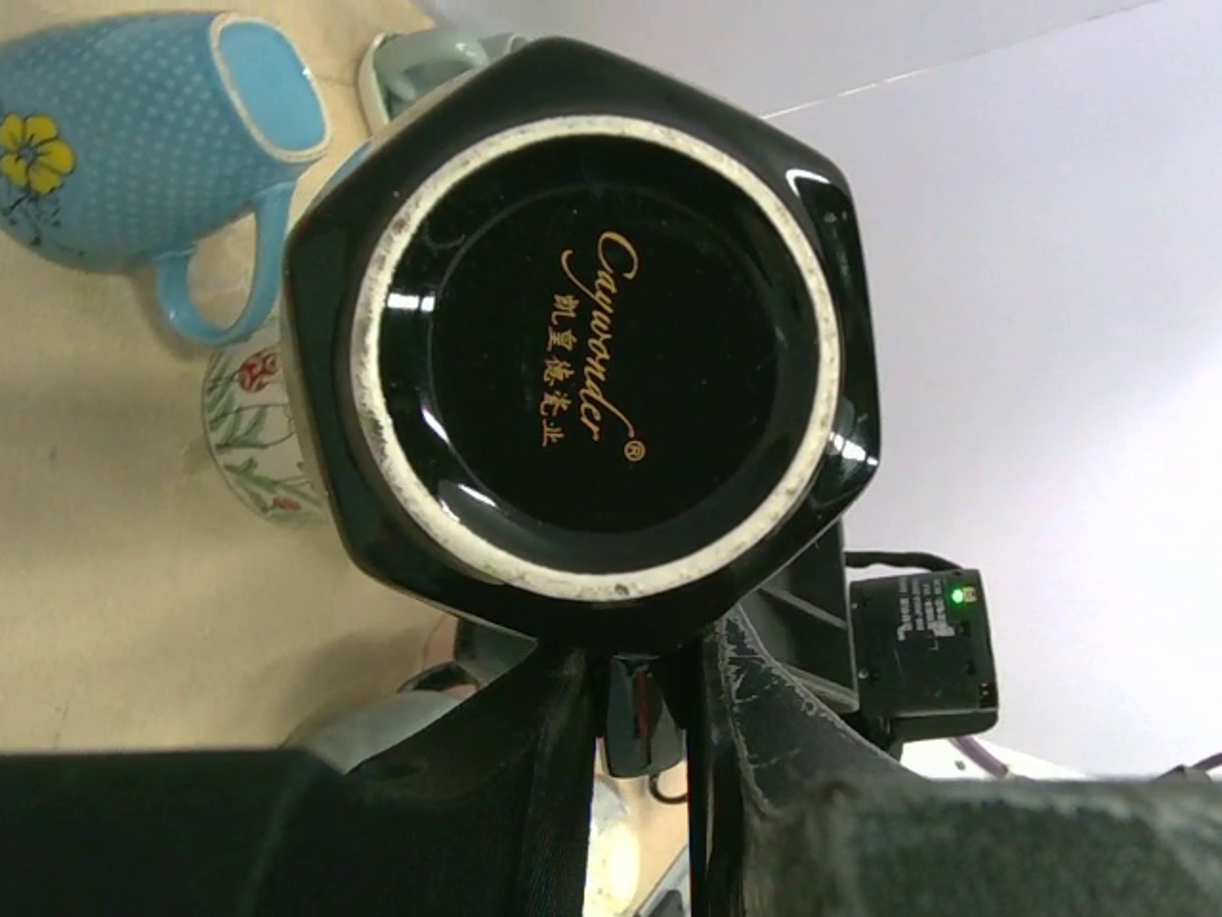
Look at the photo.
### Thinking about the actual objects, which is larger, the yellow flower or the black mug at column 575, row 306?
black mug

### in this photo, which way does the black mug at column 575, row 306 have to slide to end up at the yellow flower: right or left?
left

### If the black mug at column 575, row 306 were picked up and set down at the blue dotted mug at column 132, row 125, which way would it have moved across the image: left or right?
left

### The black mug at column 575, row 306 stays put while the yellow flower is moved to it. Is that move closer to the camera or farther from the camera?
closer

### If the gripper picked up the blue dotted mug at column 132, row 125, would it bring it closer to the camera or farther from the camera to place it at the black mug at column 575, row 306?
closer

